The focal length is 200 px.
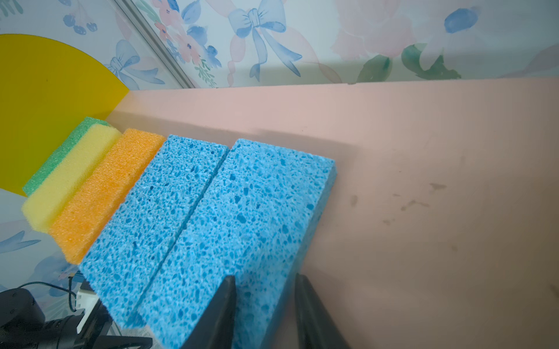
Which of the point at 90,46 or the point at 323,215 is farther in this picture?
the point at 90,46

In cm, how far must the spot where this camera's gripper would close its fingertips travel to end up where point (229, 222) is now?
3.8

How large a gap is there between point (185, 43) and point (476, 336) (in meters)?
0.712

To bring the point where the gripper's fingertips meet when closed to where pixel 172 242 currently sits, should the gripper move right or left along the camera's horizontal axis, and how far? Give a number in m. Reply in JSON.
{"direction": "left", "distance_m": 0.057}

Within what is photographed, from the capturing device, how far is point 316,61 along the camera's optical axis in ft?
1.294

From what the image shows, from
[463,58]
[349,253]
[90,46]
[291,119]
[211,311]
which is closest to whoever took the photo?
[211,311]

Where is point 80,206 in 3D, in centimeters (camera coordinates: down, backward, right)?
(2.7, -17.7, -16.7)

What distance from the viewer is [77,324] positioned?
31.6 centimetres

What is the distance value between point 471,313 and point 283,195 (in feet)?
0.283

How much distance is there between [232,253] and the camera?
10.6 centimetres

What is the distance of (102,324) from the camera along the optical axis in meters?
0.326

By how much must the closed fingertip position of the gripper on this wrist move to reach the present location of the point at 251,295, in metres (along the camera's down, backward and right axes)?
(0.003, 0.002, -0.005)

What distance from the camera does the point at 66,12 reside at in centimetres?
46.9

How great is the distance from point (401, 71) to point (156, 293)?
1.391ft

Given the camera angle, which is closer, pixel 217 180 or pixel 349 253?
pixel 349 253

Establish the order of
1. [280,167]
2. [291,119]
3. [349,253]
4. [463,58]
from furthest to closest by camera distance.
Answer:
[463,58], [291,119], [280,167], [349,253]

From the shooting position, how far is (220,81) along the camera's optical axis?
2.042 feet

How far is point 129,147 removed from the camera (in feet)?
0.635

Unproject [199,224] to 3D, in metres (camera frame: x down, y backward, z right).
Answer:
(0.029, -0.122, -0.041)

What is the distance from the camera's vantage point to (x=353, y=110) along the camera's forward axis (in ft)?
0.454

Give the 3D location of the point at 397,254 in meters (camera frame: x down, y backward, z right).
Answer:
(0.035, -0.090, 0.062)

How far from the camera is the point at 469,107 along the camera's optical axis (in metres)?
0.109

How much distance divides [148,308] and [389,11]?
1.336 feet

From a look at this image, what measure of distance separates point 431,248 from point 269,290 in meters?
0.075

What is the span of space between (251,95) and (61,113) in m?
0.278

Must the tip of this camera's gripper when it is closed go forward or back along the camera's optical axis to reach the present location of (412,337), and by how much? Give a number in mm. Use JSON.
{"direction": "back", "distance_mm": 18}
